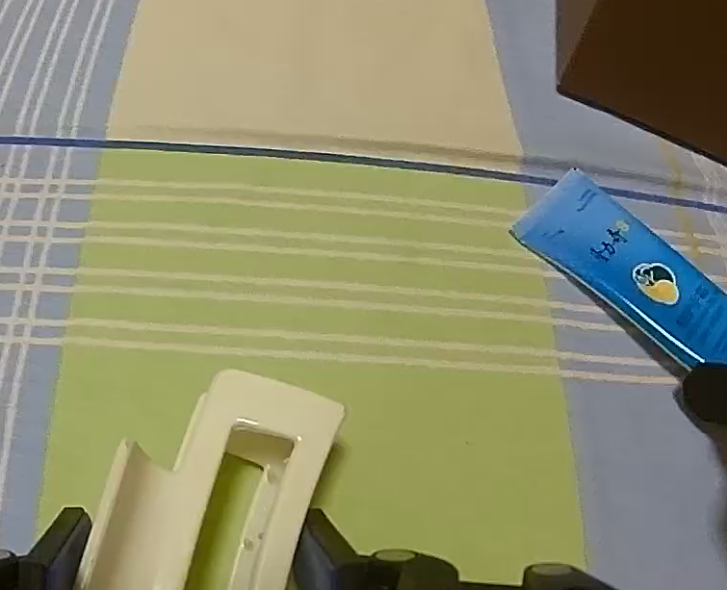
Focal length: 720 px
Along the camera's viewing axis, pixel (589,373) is 218 millimeters out.
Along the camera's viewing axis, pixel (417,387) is 203 millimeters out.
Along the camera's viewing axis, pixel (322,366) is 200 millimeters out.
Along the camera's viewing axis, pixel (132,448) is 135 millimeters out.
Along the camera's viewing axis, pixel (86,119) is 228 millimeters out.
